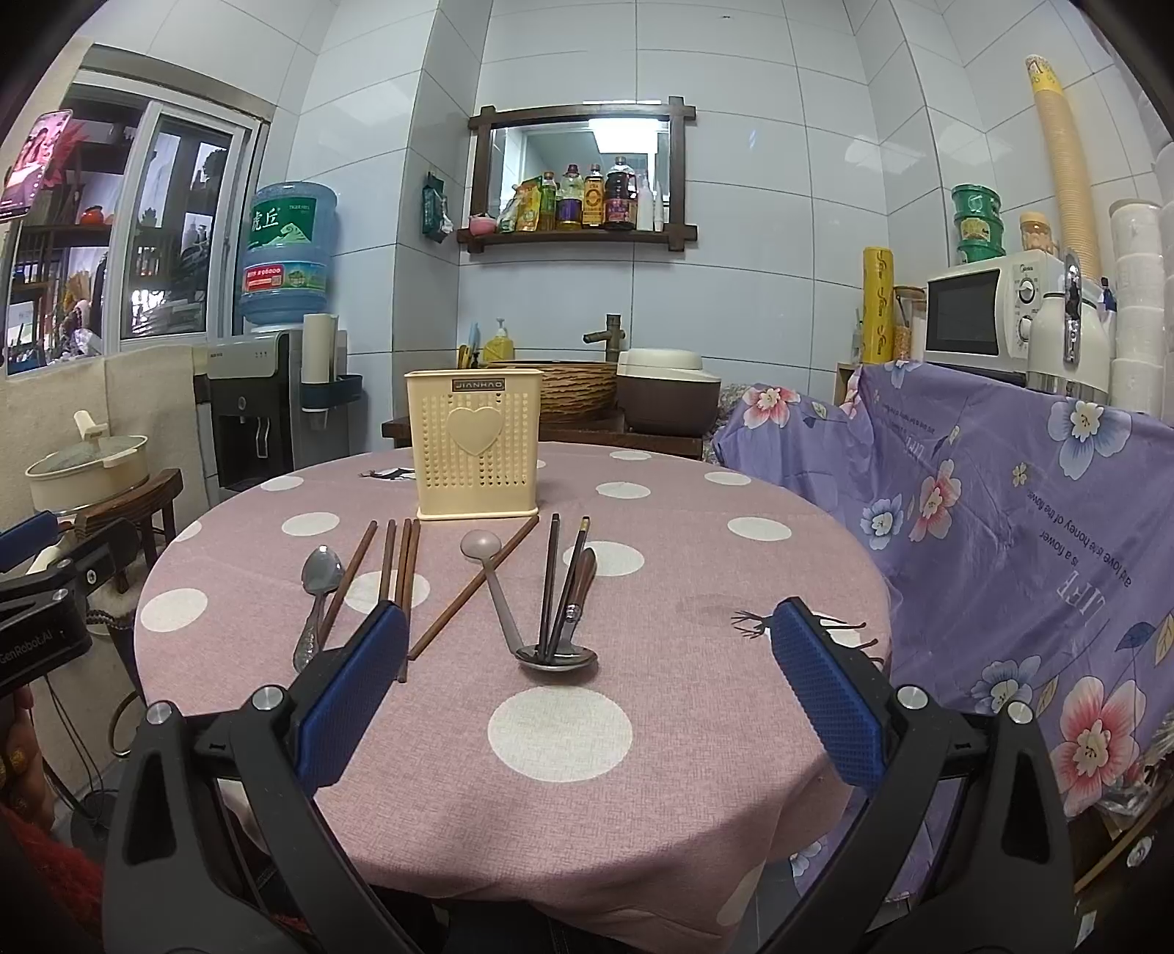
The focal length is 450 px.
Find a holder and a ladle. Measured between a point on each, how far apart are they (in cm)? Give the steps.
Holder: pixel (475, 447), depth ≈ 45.2 cm
Ladle: pixel (559, 667), depth ≈ 23.2 cm
Difference across the image ≈ 16.6 cm
Depth difference = 45.2 − 23.2 = 22.0 cm
Distance = √(difference across the image² + depth difference²) = √(16.6² + 22.0²) = 27.6 cm
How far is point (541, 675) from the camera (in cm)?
24.0
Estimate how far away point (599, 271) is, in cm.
133.7
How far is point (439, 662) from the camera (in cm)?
24.4
